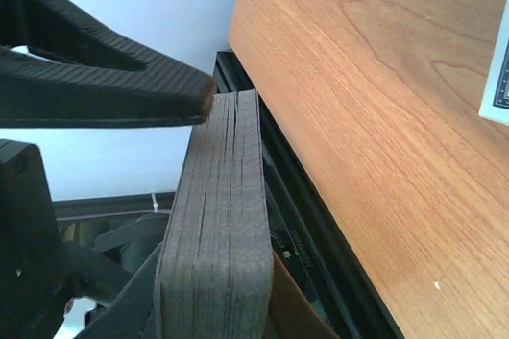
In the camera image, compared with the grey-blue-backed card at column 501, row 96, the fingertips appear lower.
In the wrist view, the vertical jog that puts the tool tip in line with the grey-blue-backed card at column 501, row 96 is 2.9 cm up.
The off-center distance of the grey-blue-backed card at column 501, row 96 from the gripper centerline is 9.2 cm to the right.
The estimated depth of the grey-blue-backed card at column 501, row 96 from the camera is 12.1 cm.
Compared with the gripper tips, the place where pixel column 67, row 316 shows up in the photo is lower.
